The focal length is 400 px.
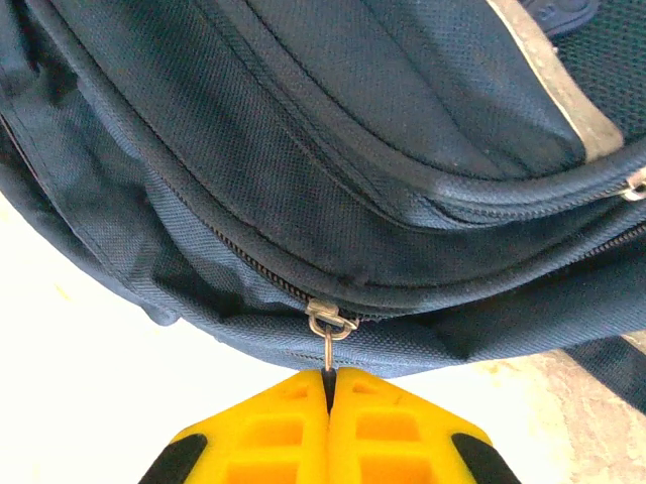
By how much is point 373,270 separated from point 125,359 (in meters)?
0.177

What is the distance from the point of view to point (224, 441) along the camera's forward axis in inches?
2.45

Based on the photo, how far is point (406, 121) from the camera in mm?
95

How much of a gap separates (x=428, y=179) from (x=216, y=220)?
55 millimetres

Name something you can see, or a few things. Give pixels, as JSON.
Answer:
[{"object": "backpack", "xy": [333, 151]}]

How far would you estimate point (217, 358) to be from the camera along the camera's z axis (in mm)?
213

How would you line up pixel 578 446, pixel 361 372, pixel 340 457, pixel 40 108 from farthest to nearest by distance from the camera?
pixel 578 446, pixel 40 108, pixel 361 372, pixel 340 457

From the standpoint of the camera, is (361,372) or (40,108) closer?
(361,372)

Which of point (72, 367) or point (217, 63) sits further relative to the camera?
point (72, 367)

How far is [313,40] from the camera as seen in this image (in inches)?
3.77

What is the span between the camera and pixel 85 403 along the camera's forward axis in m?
0.220

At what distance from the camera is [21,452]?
0.724 ft

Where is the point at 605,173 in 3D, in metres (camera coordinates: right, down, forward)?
(0.062, -0.015, 0.087)

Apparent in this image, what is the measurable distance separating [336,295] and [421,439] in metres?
0.049

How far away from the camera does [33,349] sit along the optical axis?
227mm

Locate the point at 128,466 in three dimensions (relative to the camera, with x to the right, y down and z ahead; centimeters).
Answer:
(-10.7, 12.3, 21.3)

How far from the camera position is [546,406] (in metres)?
0.189
